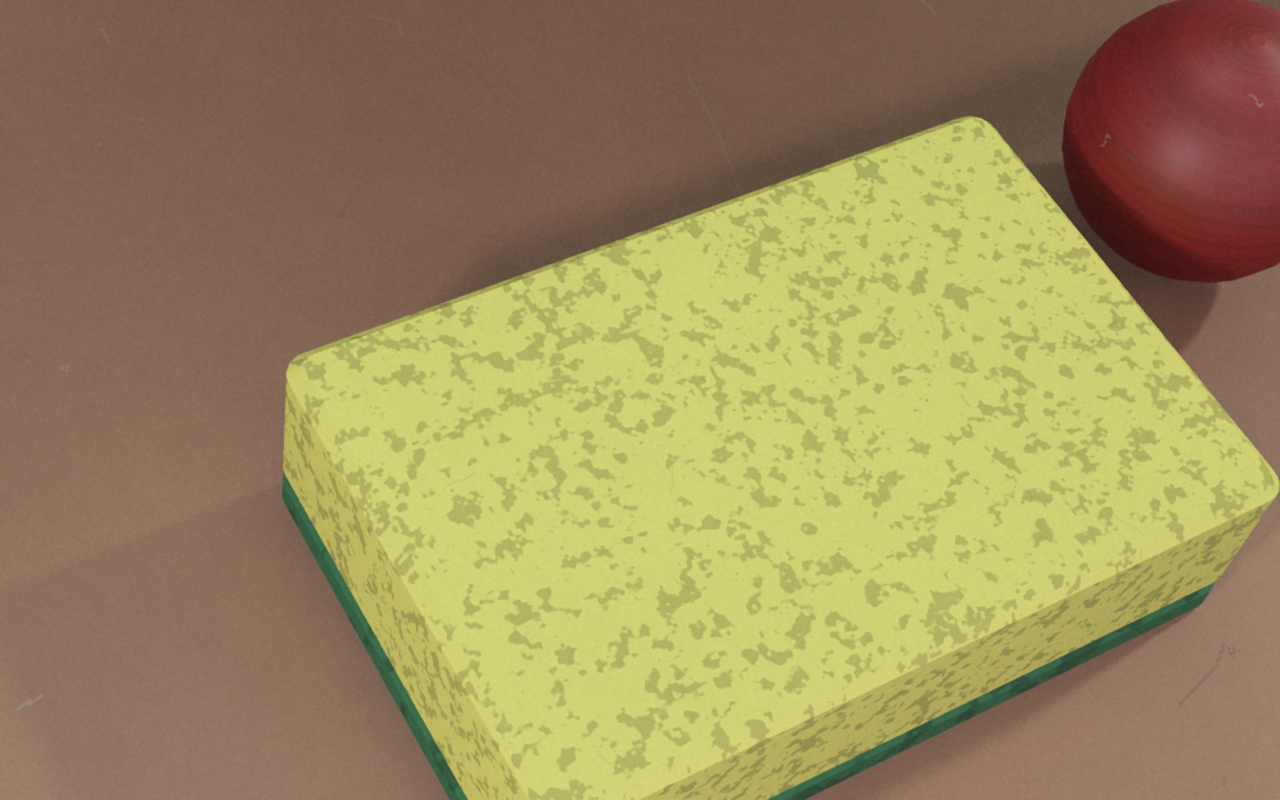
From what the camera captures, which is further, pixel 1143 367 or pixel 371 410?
pixel 1143 367

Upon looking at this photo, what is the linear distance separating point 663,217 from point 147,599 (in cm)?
10.0

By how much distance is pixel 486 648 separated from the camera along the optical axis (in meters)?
0.263

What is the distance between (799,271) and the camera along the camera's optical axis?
11.94 inches

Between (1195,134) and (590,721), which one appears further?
(1195,134)

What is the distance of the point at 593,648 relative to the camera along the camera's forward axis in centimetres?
26.5

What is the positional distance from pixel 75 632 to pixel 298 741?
1.27 inches

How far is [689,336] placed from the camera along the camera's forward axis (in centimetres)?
29.4

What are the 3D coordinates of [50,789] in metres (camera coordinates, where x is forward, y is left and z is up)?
(0.278, 0.072, -0.048)

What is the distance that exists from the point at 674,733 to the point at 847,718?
0.025 meters

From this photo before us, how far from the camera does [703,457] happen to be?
0.283 meters

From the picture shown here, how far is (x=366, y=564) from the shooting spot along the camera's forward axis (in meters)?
0.280

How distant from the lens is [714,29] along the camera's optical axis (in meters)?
0.371

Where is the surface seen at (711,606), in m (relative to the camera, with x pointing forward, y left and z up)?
(0.271, -0.009, -0.025)

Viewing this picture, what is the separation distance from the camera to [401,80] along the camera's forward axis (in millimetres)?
354

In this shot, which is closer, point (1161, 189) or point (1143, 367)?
point (1143, 367)

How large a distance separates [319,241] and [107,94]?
1.65 inches

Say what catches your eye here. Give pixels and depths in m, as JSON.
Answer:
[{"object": "sponge", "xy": [764, 485], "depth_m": 0.282}]
